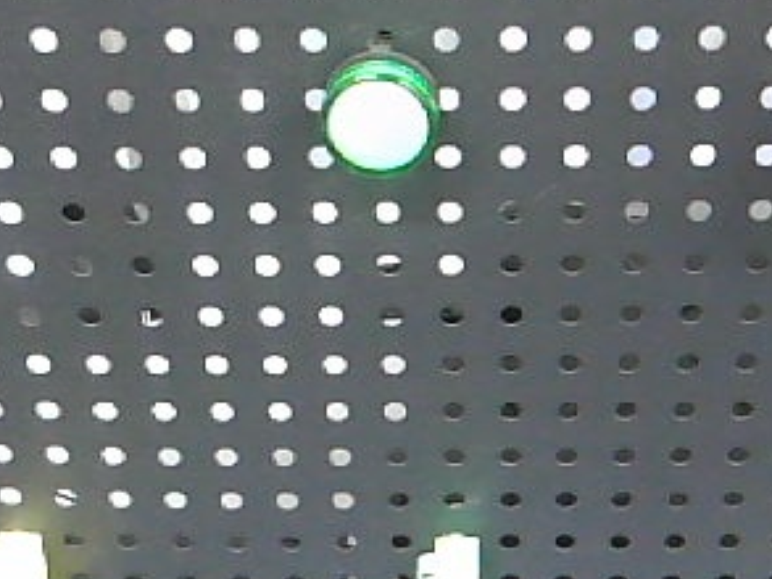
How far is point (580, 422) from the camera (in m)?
0.357
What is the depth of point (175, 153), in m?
0.320
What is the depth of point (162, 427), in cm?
35.9
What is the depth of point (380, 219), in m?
0.330
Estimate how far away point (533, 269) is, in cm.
33.6
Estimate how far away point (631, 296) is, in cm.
33.9
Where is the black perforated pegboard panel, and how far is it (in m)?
(283, 148), 0.320 m
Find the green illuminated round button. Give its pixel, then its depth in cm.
(380, 111), 30.2 cm
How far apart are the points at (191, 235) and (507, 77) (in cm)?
9.1
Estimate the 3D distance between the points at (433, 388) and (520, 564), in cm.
6.9
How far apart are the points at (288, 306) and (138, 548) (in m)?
0.101
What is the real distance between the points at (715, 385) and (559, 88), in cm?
9.8
